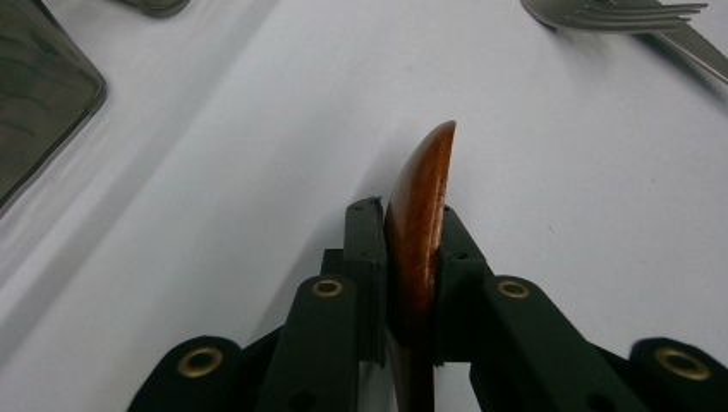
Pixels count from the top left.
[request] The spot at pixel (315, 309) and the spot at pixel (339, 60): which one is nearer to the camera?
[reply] The spot at pixel (315, 309).
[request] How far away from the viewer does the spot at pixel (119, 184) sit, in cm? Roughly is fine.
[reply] 12 cm.
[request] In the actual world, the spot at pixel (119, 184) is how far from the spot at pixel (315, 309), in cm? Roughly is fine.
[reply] 9 cm.
